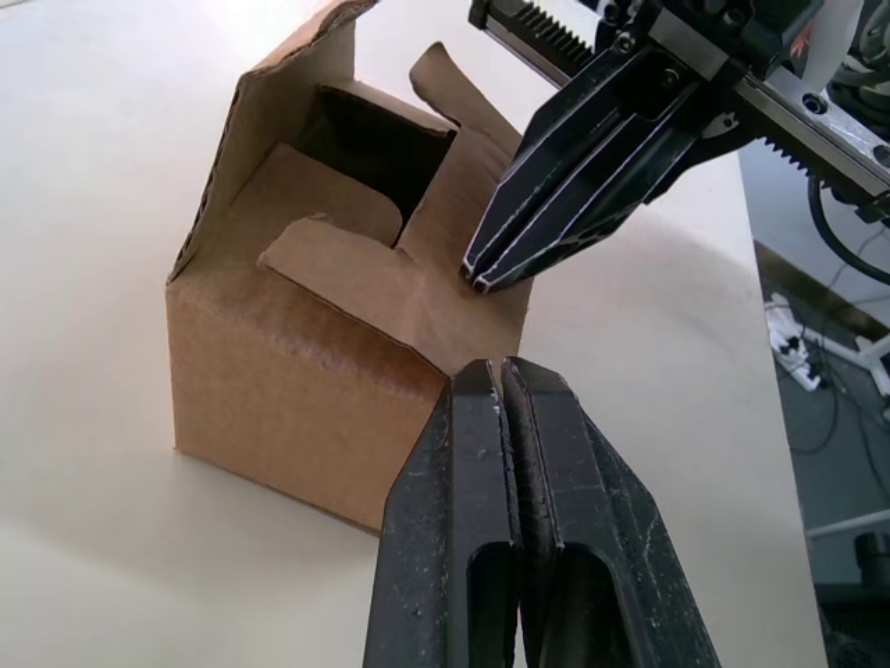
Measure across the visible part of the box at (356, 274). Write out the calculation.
Real size ≈ 12.9 cm
Edge pixels: (280, 490), (438, 45)
Size in the image = sqrt((438 - 280)^2 + (490 - 45)^2) = 472 px
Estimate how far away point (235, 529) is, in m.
0.139
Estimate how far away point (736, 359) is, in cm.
27.7
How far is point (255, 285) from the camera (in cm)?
10.3
